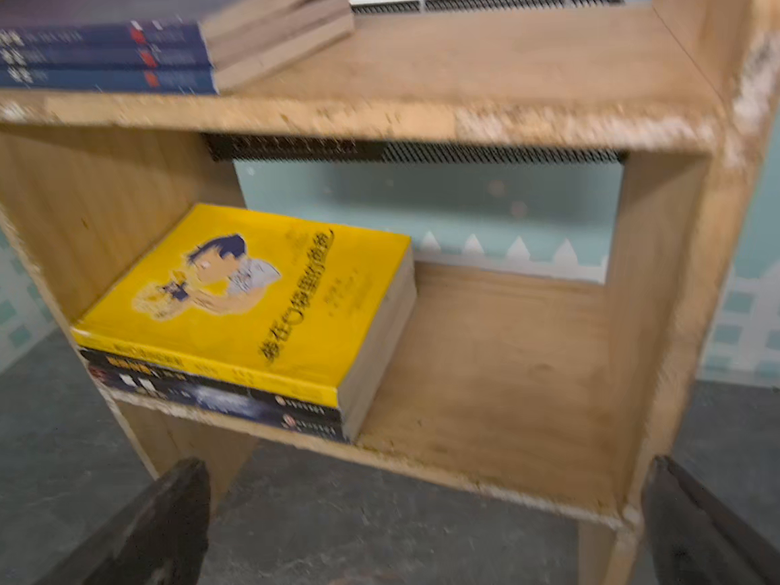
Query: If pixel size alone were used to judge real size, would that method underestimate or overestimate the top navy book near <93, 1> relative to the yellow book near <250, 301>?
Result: overestimate
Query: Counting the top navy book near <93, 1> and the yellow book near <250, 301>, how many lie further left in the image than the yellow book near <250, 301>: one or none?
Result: one
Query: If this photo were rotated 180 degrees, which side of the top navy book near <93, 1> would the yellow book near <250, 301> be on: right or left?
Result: left
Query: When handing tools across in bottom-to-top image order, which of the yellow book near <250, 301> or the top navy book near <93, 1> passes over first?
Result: the yellow book
